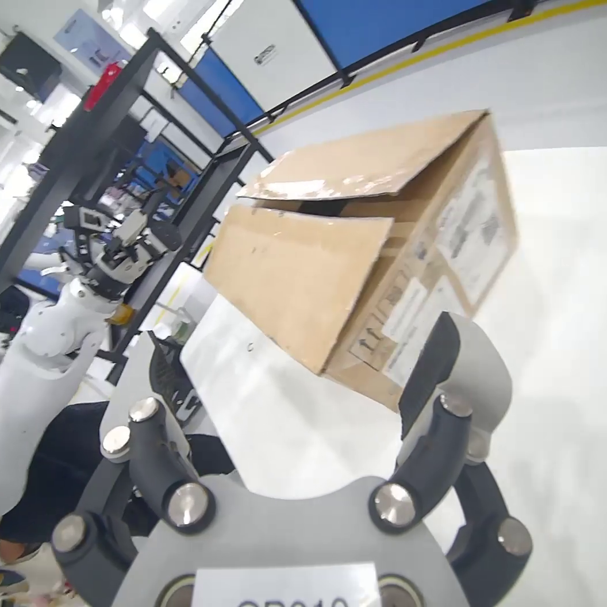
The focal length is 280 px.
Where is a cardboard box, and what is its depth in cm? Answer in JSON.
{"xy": [368, 234], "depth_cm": 19.6}
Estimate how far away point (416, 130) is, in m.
0.231
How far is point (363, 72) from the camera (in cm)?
240.0
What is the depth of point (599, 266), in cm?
24.3
